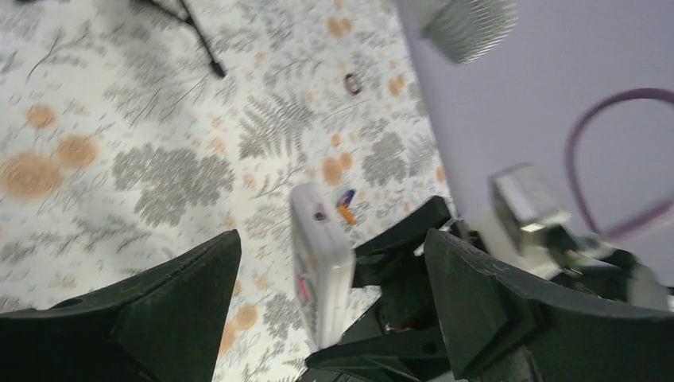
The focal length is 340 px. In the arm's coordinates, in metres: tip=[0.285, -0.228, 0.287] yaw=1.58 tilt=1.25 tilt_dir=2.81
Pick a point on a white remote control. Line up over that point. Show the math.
White remote control: pixel (323, 256)
Where the gripper would land: (327, 238)
Error right in the image ≈ -0.002 m
Error up in the image ≈ -0.008 m
Image right, in the arm's axes = (cos(yaw), sin(yaw)) = (cos(1.58), sin(1.58)) = (-0.009, 1.000)
Image up, in the arm's axes = (-sin(yaw), cos(yaw)) = (-1.000, -0.009)
Move = error right * image right + error up * image up = -0.002 * (-0.009, 1.000) + (-0.008) * (-1.000, -0.009) = (0.008, -0.002) m
Target = tip + move = (0.285, -0.228) + (0.008, -0.002) = (0.293, -0.230) m
Length of the move = sqrt(0.008^2 + (-0.002)^2) = 0.008 m
Lined up already (within 0.02 m)? 0.008 < 0.02, so yes
